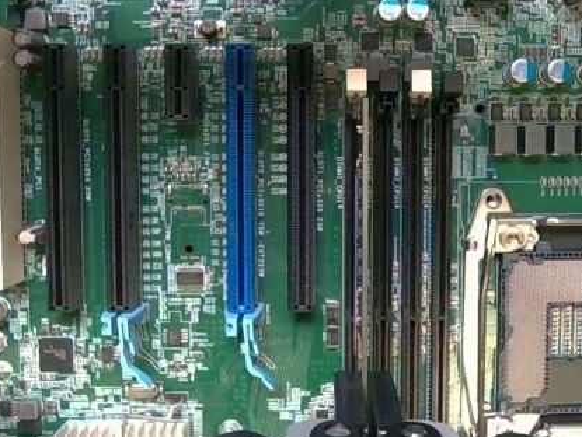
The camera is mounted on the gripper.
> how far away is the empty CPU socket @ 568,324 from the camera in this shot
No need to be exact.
Approximately 195 mm.
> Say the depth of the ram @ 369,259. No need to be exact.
Approximately 194 mm.
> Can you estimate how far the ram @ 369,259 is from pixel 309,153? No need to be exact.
Approximately 43 mm.
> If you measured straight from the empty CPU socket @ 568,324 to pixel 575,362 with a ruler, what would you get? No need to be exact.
Approximately 14 mm.
